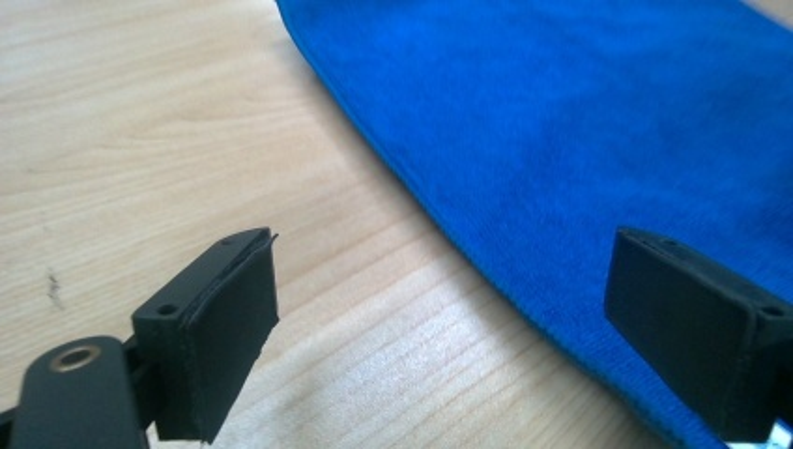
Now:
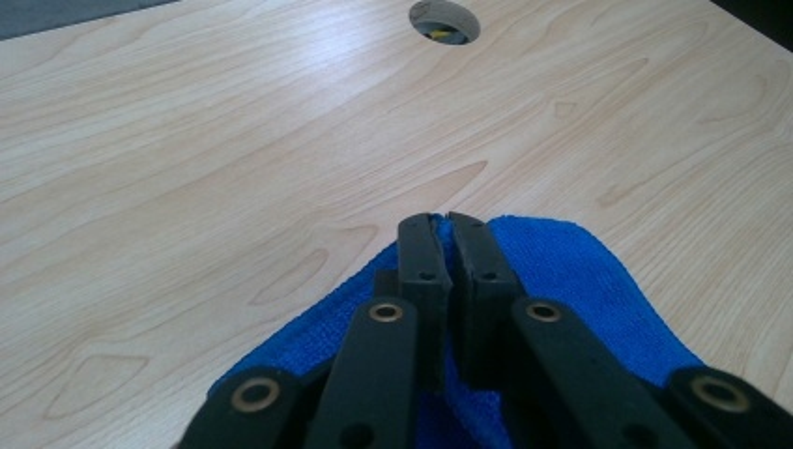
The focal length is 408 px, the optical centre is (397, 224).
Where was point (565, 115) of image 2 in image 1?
out of view
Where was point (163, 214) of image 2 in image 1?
out of view
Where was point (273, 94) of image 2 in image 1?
out of view
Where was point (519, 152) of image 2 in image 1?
out of view
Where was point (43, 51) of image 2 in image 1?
out of view
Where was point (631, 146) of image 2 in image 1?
out of view
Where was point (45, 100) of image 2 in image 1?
out of view
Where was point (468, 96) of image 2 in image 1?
out of view
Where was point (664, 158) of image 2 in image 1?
out of view
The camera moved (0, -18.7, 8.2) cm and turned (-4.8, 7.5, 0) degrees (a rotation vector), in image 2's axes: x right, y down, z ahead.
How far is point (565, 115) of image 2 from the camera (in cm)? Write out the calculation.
Same point in image 1: out of view, so can't triangulate
Depth by eye ≈ 24.4 cm
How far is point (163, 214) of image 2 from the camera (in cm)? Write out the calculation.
Same point in image 1: out of view, so can't triangulate
Depth by eye ≈ 16.9 cm
